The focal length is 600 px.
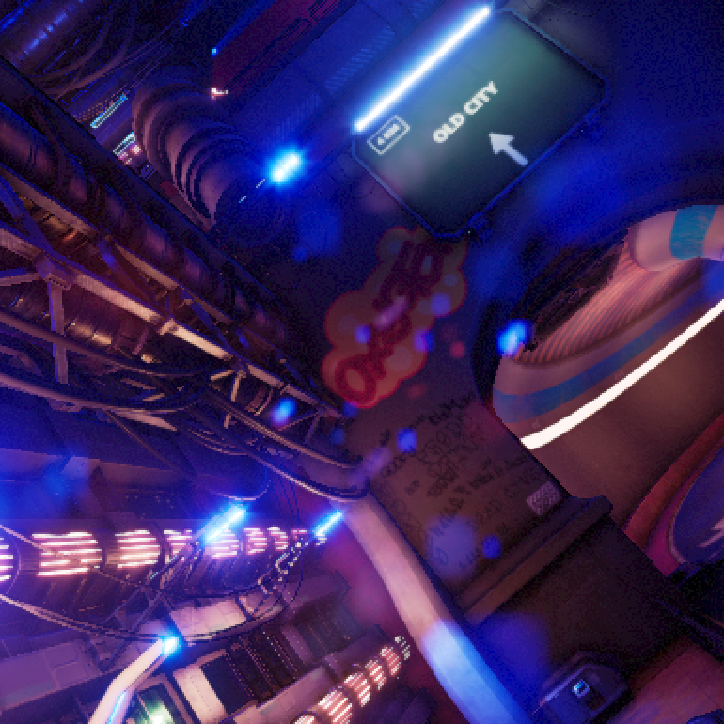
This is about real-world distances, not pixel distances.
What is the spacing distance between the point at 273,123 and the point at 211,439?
57.8ft

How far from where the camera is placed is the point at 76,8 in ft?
123

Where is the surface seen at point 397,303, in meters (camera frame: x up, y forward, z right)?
(1.98, 20.82, 1.28)

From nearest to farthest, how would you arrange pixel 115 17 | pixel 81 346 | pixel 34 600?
pixel 81 346 < pixel 34 600 < pixel 115 17

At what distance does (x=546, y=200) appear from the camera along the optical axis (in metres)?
20.3

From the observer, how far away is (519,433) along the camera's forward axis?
108ft

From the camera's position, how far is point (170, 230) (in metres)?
13.6

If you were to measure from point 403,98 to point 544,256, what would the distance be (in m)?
7.73

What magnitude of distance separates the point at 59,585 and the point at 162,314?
4661 millimetres

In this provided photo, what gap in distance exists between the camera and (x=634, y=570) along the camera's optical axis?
53.8ft

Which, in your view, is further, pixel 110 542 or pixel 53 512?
pixel 53 512

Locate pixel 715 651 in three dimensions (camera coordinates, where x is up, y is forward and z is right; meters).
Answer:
(-5.94, 11.89, 7.26)

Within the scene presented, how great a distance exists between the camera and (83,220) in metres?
10.4

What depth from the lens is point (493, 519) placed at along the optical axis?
18163 millimetres

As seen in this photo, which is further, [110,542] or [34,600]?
[110,542]

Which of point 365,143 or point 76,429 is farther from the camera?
point 365,143

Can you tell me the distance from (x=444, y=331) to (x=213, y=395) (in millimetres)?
10450

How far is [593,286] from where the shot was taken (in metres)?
29.0

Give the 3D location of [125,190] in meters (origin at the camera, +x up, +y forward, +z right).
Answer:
(3.37, 12.21, -4.67)

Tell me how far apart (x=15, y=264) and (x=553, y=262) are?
2012 cm

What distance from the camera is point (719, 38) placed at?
2005cm

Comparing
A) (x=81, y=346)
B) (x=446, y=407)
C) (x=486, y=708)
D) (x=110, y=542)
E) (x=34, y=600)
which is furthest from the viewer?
(x=446, y=407)

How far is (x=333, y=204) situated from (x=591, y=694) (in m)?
17.3
